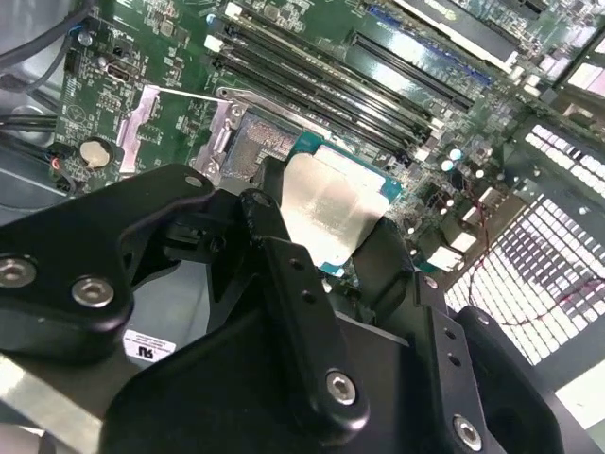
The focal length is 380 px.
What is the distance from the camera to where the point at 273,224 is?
0.102 metres

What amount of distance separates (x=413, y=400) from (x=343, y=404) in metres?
0.025

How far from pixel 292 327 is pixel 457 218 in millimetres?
249

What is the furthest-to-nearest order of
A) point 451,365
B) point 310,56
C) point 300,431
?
point 310,56, point 451,365, point 300,431

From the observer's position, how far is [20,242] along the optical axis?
62 mm

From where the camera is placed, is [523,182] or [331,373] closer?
[331,373]

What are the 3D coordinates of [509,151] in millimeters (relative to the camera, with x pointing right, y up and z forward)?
(151, 53, 269)

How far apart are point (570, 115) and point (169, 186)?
0.228 m

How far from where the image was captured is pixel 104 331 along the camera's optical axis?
5.7cm

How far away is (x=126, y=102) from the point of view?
250 millimetres

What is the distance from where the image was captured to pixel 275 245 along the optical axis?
0.089m

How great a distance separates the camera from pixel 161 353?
0.219m

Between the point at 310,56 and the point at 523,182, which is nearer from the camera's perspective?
the point at 310,56

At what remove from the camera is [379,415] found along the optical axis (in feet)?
0.226

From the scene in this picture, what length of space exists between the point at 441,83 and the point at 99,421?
0.816 feet

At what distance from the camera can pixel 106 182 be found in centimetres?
28.1

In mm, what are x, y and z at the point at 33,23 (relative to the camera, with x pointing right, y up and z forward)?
(-170, 128, 236)

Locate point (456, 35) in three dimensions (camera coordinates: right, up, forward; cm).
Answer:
(6.8, 8.4, 16.3)

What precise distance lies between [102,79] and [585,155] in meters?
0.292

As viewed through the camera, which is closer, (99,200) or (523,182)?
(99,200)

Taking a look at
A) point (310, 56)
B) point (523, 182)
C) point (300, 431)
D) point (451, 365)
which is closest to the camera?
point (300, 431)

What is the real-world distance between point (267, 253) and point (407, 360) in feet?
0.135

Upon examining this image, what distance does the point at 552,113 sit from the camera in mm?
200
